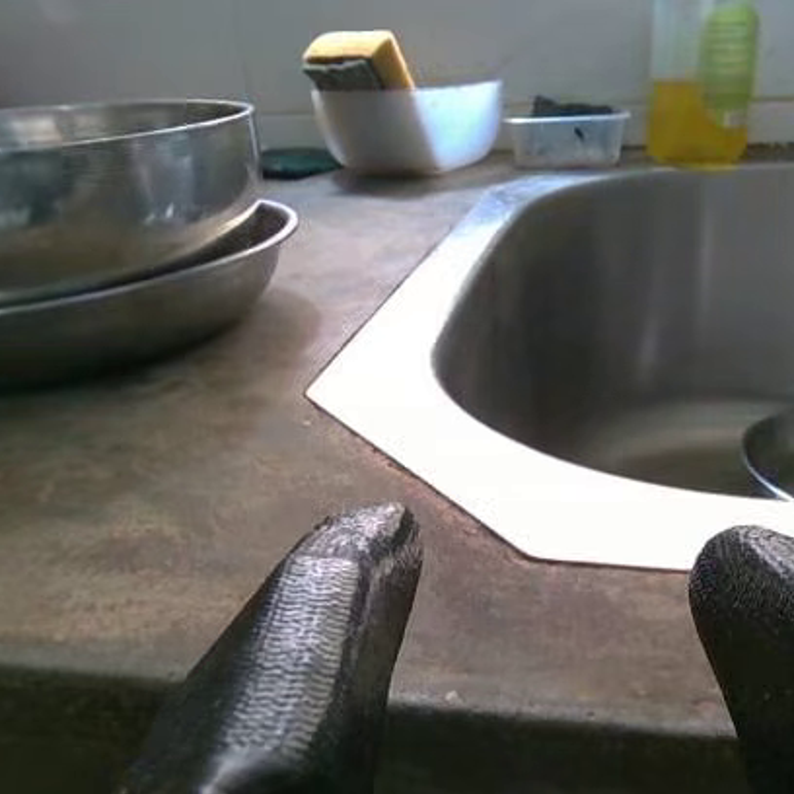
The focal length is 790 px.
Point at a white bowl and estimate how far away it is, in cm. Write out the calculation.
Pixel: (427, 131)
Opposite edges: (324, 135), (498, 125)
Size in pixels = sqrt((498 - 324)^2 + (135 - 125)^2) = 174 px
Physical size ≈ 12.0 cm
Distance from the camera = focal length * physical size / size in pixels = 790 * 12.0 / 174 = 54.5 cm
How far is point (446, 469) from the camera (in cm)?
18.1
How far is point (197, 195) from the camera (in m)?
0.231
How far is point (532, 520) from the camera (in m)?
0.161
